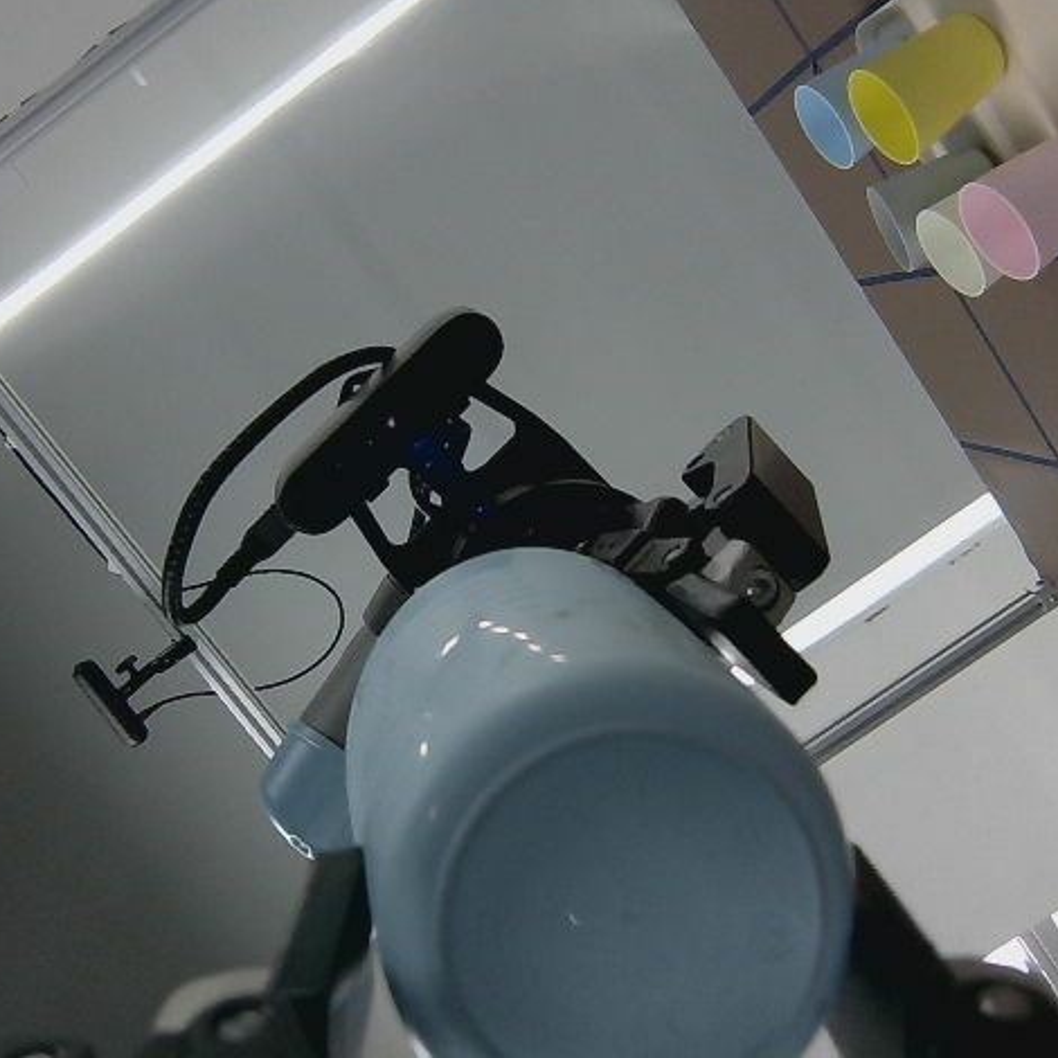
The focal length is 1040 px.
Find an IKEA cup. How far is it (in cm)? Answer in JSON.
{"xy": [921, 88], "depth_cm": 71.2}
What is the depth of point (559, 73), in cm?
235.1
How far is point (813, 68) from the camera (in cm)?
98.9
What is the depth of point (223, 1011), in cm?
10.7
